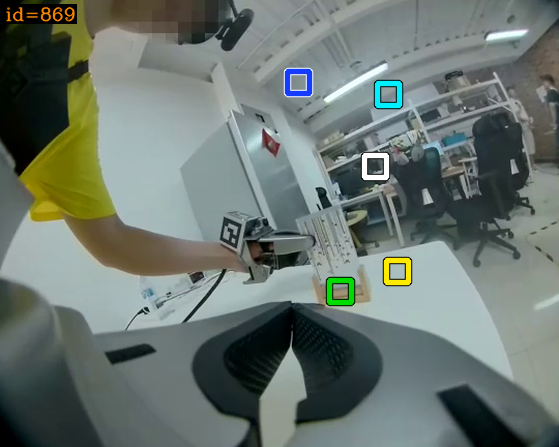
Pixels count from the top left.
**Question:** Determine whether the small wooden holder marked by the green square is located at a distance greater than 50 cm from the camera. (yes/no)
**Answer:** No

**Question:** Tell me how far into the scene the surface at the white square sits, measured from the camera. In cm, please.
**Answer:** 278.0

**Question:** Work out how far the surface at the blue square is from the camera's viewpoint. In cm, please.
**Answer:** 208.1

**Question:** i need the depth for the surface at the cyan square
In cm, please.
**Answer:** 220.5

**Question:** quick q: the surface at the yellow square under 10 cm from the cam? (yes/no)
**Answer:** No

